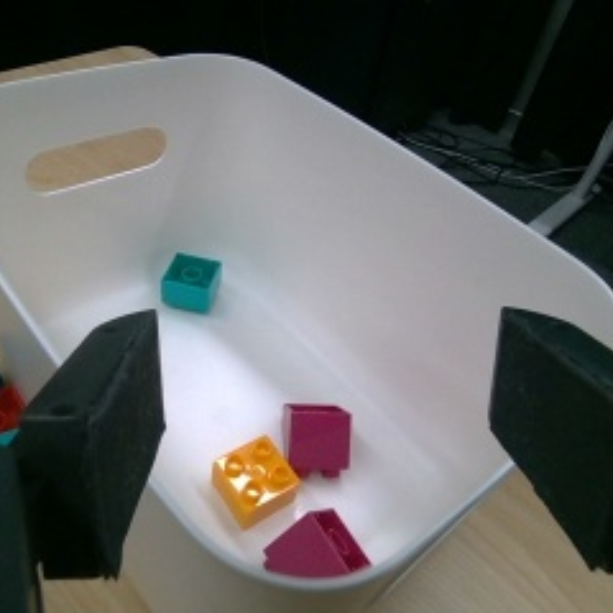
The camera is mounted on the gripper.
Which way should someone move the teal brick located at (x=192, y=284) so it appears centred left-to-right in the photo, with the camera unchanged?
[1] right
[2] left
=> [1] right
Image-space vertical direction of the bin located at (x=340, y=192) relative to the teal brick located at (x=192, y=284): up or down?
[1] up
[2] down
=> [1] up
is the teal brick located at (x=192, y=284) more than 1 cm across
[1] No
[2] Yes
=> [2] Yes
